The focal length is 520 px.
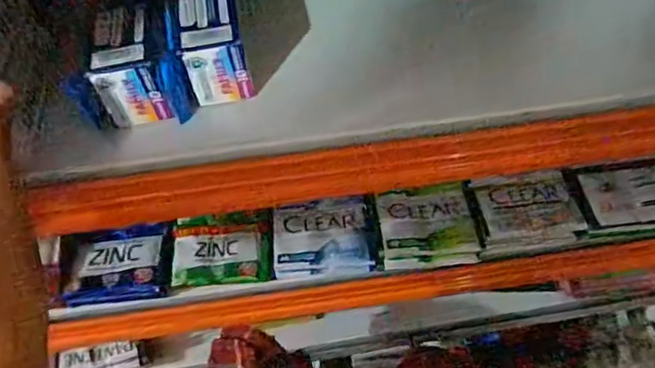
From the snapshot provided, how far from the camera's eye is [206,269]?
475 mm

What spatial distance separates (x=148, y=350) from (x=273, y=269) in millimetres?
213

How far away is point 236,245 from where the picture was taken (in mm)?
486

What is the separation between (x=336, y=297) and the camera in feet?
1.724

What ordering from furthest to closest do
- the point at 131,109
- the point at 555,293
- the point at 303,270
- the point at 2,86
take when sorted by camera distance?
the point at 555,293
the point at 303,270
the point at 131,109
the point at 2,86

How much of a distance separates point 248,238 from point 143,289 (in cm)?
10.3

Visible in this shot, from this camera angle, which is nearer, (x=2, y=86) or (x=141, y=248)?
(x=2, y=86)

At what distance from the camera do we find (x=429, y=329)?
2.028 ft

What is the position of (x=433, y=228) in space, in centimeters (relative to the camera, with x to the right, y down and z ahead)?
(9.6, 4.0, 47.0)

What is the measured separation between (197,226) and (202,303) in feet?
0.242

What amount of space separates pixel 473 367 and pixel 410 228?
236 mm

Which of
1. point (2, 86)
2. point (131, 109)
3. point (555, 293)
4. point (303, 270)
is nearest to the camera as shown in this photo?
point (2, 86)

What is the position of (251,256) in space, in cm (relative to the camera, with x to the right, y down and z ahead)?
(-7.0, 6.7, 47.8)

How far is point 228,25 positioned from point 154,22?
0.152 feet

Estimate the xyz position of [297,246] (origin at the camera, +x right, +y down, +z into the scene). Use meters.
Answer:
(-0.027, 0.057, 0.478)

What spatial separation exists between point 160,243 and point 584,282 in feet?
1.546

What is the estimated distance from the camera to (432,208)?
490 millimetres

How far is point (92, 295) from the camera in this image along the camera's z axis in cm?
45.9

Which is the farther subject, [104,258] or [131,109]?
[104,258]

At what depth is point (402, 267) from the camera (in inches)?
18.66

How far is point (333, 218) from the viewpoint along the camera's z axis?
1.617ft

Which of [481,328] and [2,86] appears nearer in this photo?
[2,86]

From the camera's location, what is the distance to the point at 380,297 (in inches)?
21.13
